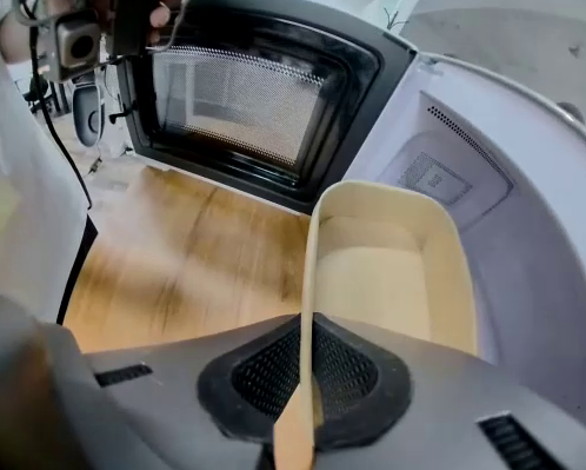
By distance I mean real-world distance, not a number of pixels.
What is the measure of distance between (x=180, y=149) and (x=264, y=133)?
0.138 metres

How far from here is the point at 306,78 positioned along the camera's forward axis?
0.427 ft

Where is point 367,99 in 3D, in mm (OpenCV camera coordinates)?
(61, -117, 121)

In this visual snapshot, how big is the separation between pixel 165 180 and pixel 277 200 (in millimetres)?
199

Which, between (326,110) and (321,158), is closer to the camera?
(326,110)

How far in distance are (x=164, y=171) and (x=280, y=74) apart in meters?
0.259

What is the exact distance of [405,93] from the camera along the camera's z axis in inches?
4.07

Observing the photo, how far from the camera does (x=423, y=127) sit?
119mm

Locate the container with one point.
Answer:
[388,273]

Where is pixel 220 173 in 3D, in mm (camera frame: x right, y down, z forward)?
(-103, -85, 239)

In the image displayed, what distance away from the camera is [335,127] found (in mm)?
156

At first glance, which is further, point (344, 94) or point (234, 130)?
point (234, 130)

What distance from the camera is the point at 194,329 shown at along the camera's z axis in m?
0.170

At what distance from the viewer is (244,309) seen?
0.194 m

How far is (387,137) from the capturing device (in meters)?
0.138

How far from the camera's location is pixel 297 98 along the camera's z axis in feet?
0.487

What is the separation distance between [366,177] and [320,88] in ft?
0.343

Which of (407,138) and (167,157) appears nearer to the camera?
(407,138)
